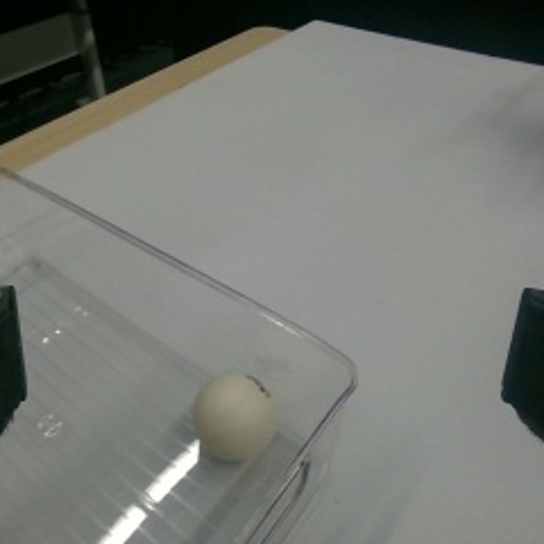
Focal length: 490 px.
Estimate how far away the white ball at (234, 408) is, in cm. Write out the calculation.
True size ≈ 3.9 cm
Edge pixels: (234, 375), (234, 461)
Size in the image = 461 − 375 = 86 px
Depth = focal length × true size / size in the image = 490 × 3.9 / 86 = 22.2 cm
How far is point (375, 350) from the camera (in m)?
0.297
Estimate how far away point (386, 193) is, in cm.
41.1
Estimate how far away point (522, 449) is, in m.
0.249
